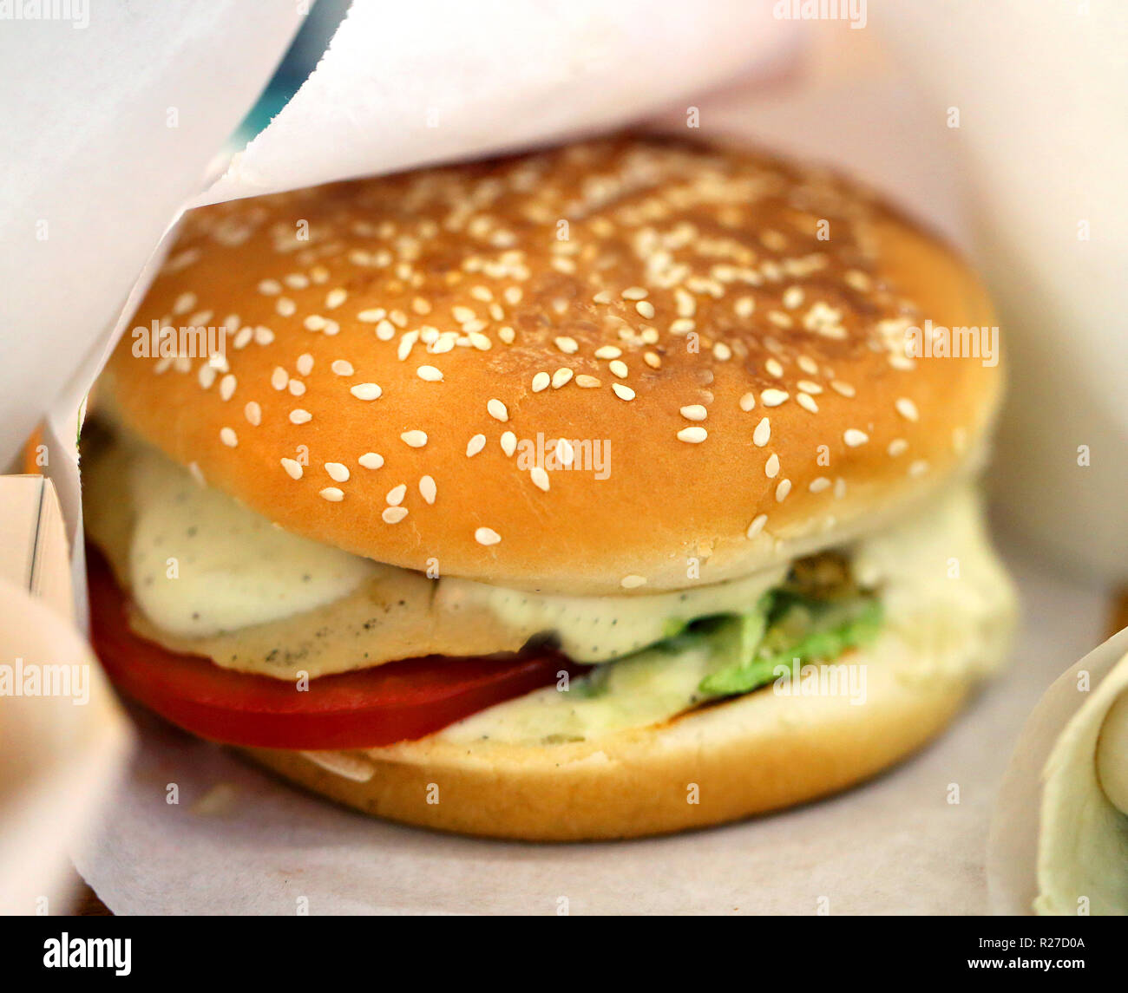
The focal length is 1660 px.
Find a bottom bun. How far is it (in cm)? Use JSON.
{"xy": [655, 760], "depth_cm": 20.1}
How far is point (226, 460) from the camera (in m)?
0.196
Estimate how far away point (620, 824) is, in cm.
20.2
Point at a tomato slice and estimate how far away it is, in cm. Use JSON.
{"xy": [311, 708], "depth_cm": 19.5}
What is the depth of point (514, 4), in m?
0.210
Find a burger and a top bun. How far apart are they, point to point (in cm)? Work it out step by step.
Burger: at (549, 486), depth: about 19.1 cm
Top bun: at (572, 352), depth: about 19.9 cm
Gap across the image: about 1.6 cm
Depth gap = 19.9 - 19.1 = 0.8 cm
Distance = sqrt(gap across the image^2 + depth gap^2) = sqrt(1.6^2 + 0.8^2) = 1.8 cm
